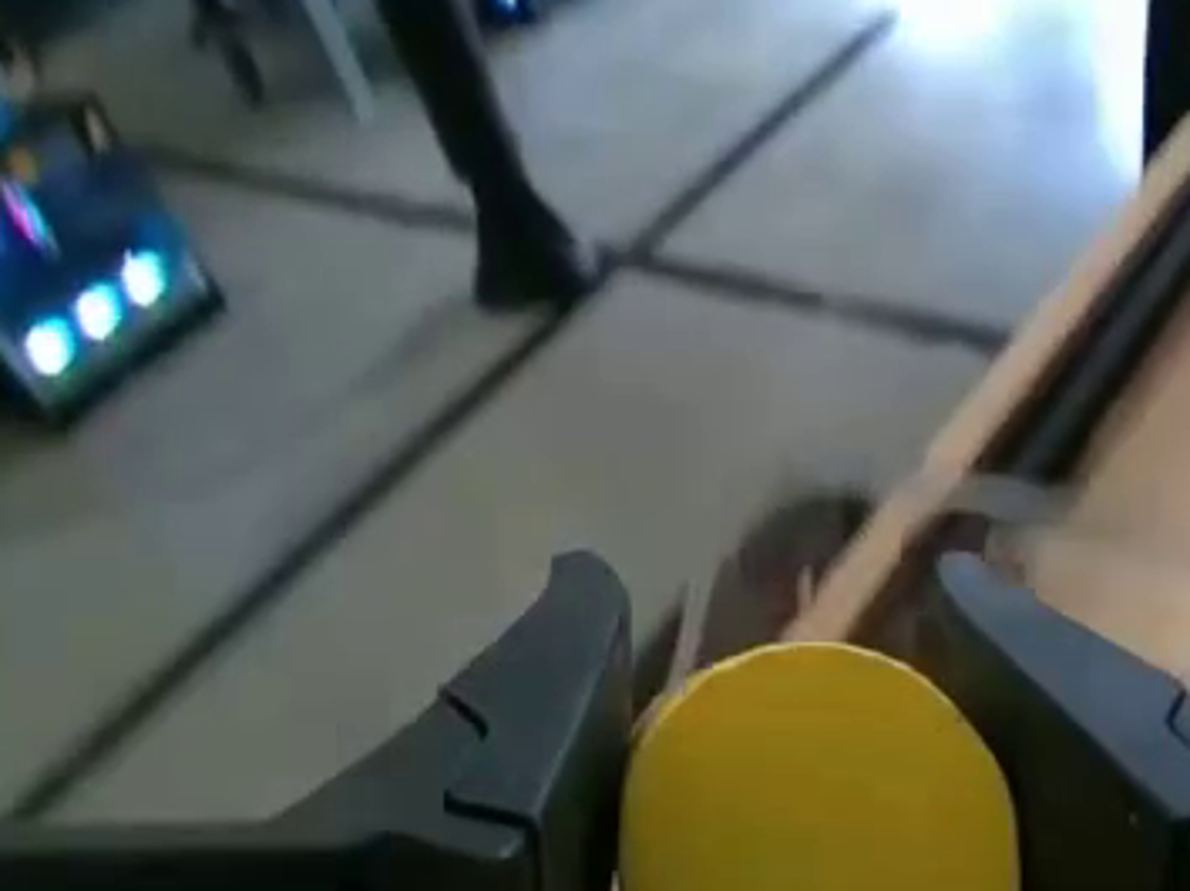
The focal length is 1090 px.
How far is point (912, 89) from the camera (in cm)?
236.9
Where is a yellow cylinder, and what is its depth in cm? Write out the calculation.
Pixel: (815, 818)
Edge pixels: (623, 830), (1016, 830)
Apparent span = 1016 - 623 = 393 px
Physical span ≈ 2.7 cm
Distance = focal length · physical span / apparent span = 1090 · 2.7 / 393 = 7.5 cm
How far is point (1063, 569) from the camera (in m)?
0.317
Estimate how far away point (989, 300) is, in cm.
175.9
